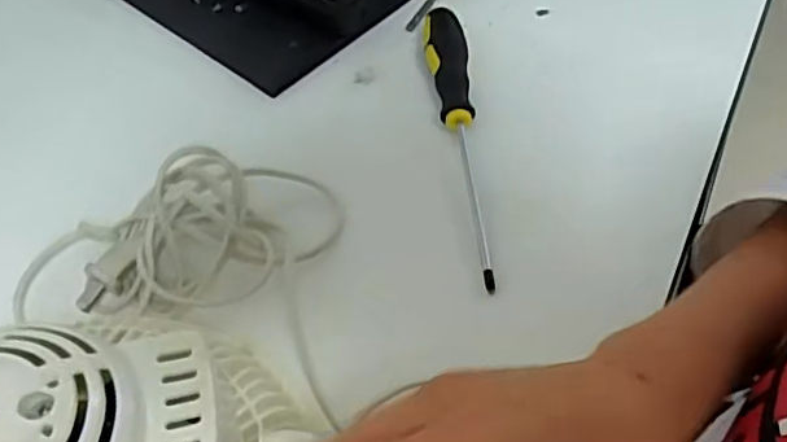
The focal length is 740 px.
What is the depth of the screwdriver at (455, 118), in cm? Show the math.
Opposite edges: (426, 15), (495, 293)
Real span parallel to the image plane ≈ 18.5 cm
Span in pixels = √((495 − 426)² + (293 − 15)²) = 286 px
Depth = focal length × real span ÷ span in pixels = 740 × 18.5 ÷ 286 = 47.9 cm
